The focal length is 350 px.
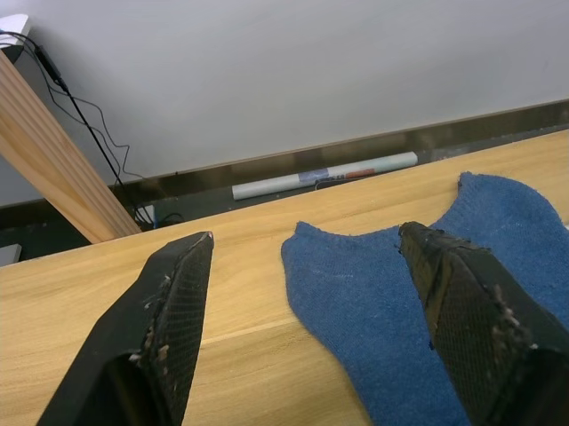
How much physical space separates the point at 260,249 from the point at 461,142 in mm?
1092

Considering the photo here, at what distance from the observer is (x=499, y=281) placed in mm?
66

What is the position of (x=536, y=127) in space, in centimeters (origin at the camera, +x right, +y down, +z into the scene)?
(82.3, -26.9, 113.5)

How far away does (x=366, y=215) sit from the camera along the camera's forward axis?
0.27m

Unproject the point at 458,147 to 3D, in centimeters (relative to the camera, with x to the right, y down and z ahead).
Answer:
(56.8, -20.3, 113.8)

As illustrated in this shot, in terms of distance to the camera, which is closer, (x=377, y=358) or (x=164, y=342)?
(x=164, y=342)

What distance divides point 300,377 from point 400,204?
0.15 meters

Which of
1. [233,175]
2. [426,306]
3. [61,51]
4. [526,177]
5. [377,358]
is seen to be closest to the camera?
[426,306]

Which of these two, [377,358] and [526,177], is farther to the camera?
[526,177]

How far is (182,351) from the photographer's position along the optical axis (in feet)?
0.23

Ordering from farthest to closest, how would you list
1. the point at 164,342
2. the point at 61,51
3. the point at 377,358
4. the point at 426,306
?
the point at 61,51 > the point at 377,358 > the point at 426,306 > the point at 164,342

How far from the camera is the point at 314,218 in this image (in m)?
0.28

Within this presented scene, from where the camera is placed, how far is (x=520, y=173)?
0.28 meters

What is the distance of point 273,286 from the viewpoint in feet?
0.81

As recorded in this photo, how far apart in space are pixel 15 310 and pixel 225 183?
877 mm

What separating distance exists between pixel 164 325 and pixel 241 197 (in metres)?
1.03

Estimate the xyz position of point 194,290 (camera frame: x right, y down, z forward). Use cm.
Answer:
(-2.0, 1.8, 8.0)

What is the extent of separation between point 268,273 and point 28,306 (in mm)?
193

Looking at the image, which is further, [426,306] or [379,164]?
[379,164]

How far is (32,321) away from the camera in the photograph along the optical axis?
26.6 centimetres

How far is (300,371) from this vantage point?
0.21 meters

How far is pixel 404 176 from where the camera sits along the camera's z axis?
11.52 inches

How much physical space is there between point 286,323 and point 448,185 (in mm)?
168
